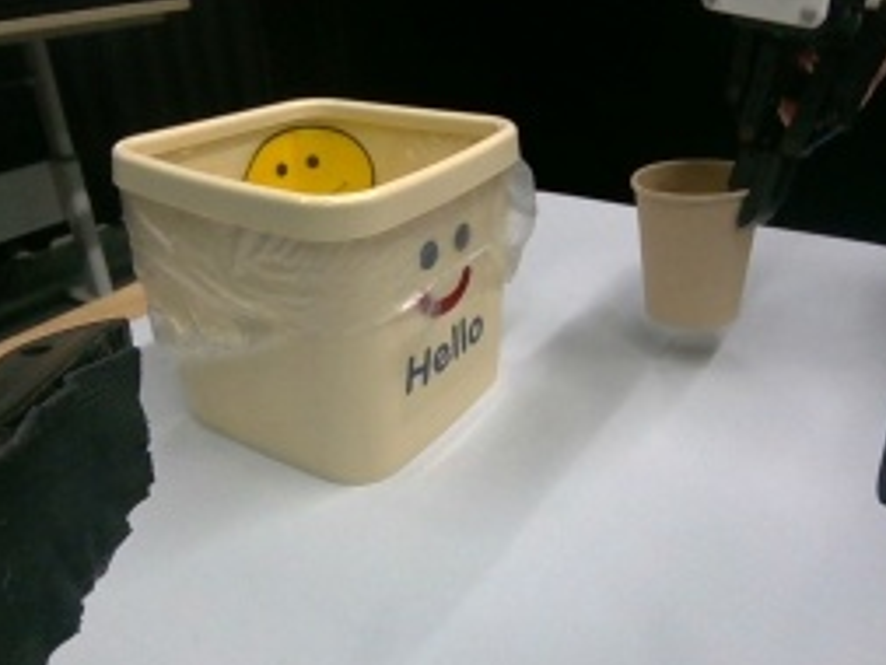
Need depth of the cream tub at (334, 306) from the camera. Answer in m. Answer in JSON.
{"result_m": 0.323}
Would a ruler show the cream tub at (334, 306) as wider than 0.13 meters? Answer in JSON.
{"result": true}
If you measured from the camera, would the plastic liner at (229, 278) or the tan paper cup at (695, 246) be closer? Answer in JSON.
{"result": "plastic liner"}
